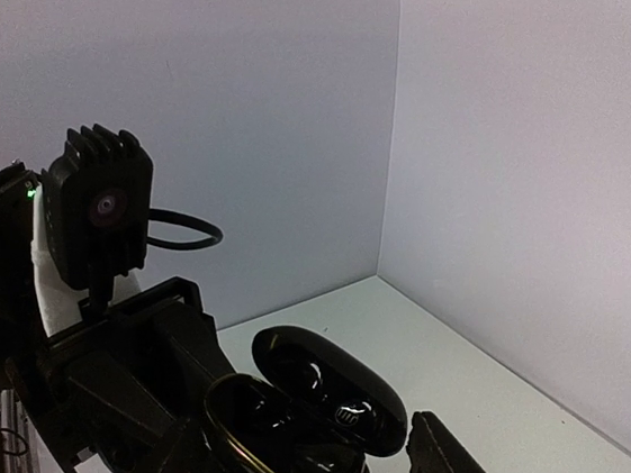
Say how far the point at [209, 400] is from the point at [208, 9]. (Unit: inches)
Straight-line distance, the point at [209, 400] to the point at [208, 9]: 19.5 inches.

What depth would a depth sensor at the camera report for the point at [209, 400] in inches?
The camera sees the point at [209, 400] at a depth of 4.0 inches.

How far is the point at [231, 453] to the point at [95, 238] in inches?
Measured in 3D, the distance from the point at [231, 453] to the point at [95, 238] is 3.3 inches.

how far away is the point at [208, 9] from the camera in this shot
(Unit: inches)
From the viewpoint of this photo, the point at [208, 9] is 17.2 inches away.

